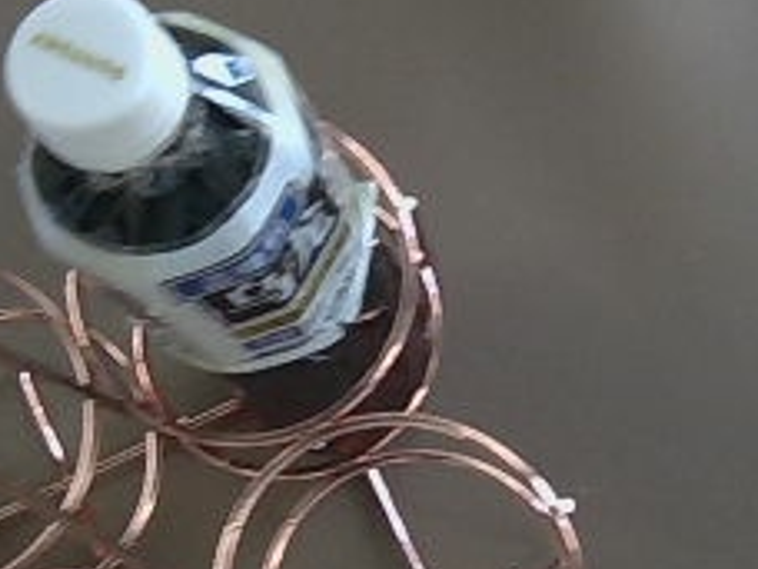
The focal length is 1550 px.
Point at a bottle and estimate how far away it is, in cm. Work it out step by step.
Pixel: (184, 181)
Edge pixels: (137, 305), (306, 105)
Apparent span = √((306 − 137)² + (305 − 105)²) = 262 px
Actual span ≈ 5.5 cm
Distance from the camera = focal length × actual span ÷ apparent span = 1550 × 5.5 ÷ 262 = 32.5 cm
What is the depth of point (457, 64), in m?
0.501
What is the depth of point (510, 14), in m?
0.503
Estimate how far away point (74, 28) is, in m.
0.282
